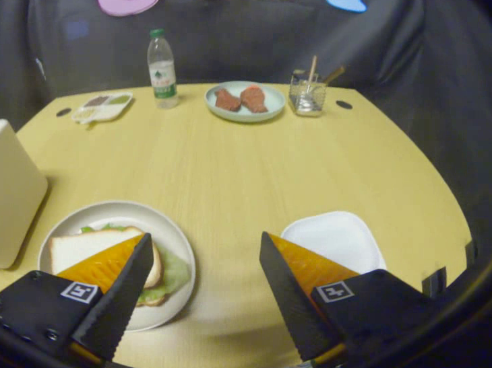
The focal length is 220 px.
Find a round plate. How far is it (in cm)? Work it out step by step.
Pixel: (275, 99)
Edge pixels: (205, 101), (285, 101)
Size in pixels = 285 - 205 = 80 px
True size ≈ 21.3 cm
Depth = focal length × true size / size in pixels = 220 × 21.3 / 80 = 58.6 cm
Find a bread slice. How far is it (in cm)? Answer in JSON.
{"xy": [75, 247], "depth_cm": 20.6}
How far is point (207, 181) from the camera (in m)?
0.350
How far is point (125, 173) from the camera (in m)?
0.366
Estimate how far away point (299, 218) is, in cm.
28.4
